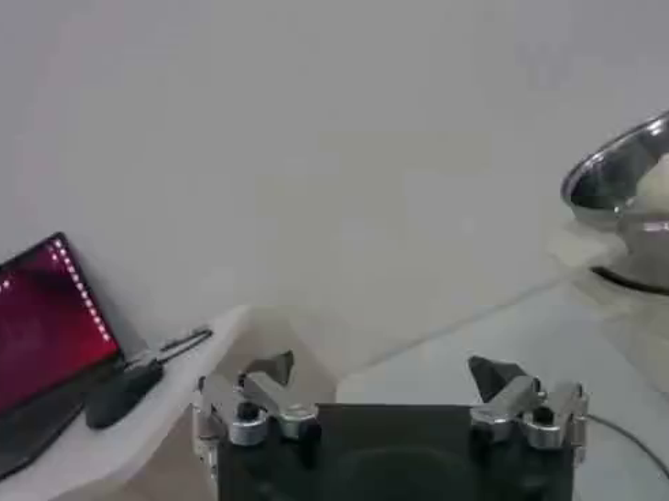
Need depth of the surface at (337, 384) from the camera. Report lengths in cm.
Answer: around 80.3 cm
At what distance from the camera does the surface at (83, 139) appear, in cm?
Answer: around 75.4 cm
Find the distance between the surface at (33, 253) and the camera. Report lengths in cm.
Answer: around 81.8 cm
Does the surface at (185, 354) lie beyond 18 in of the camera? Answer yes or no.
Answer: yes
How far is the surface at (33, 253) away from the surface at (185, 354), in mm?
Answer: around 374 mm
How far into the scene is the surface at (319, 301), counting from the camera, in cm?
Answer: around 76.5 cm
